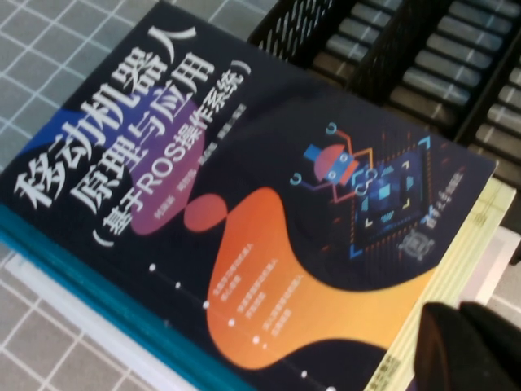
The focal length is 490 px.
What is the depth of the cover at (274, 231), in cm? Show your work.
Actual size ≈ 24.4 cm
Edges: (63, 107), (409, 311)
Size in the image = √((409 − 63)² + (311 − 107)²) = 402 px
Depth = focal length × actual size / size in the image = 490 × 24.4 / 402 = 29.7 cm
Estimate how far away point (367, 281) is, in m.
0.258
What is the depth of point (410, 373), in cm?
25.5
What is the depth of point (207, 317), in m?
0.259
